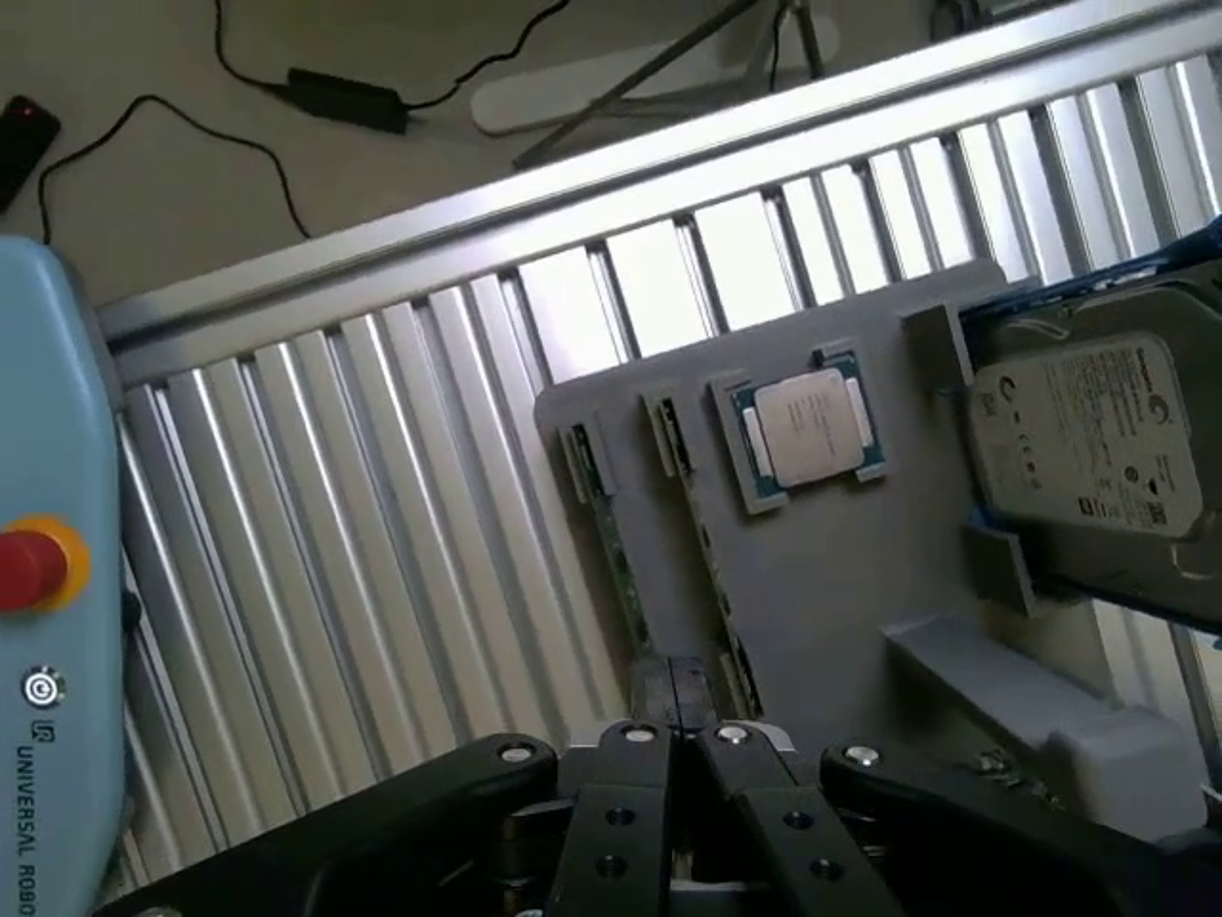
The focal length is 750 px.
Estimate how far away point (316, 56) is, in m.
1.18
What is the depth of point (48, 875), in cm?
29.3
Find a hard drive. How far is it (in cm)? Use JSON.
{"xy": [1093, 421], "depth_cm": 23.4}
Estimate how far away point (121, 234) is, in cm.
121.5
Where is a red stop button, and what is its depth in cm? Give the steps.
Location: (31, 554)
Opposite edges: (34, 532), (34, 604)
Span in pixels = 604 - 532 = 72 px
Actual span: about 2.6 cm
Distance from the camera = focal length * actual span / span in pixels = 750 * 2.6 / 72 = 27.1 cm
